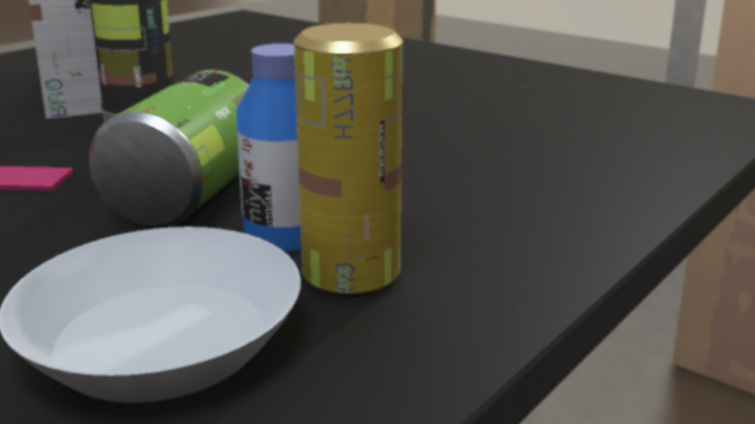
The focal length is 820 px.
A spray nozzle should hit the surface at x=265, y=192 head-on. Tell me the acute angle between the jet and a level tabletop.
Approx. 0 deg

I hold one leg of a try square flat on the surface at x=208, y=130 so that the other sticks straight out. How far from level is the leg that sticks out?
Approx. 34 deg

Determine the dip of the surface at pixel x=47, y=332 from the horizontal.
Approx. 51 deg

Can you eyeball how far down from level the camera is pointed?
Approx. 24 deg

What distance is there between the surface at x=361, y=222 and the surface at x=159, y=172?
Approx. 14.4 cm

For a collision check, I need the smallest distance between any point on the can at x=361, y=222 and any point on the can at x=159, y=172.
Approx. 7.5 cm

